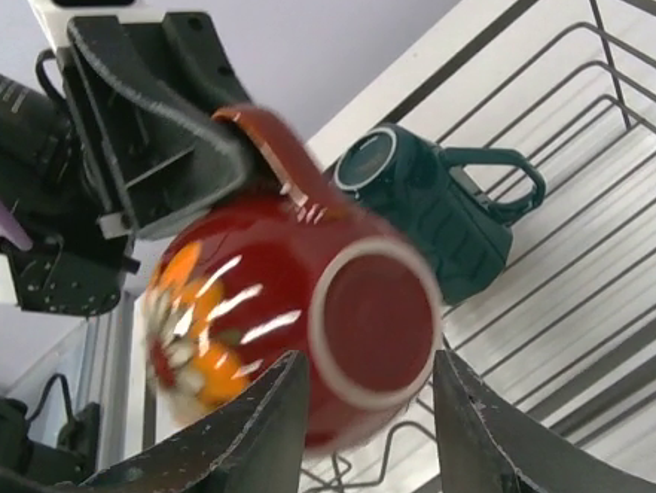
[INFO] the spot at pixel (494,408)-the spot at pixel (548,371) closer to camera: the spot at pixel (494,408)
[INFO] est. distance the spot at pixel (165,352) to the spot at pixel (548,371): 24 cm
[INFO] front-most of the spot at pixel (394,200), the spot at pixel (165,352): the spot at pixel (165,352)
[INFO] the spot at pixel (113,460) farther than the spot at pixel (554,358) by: 29 cm
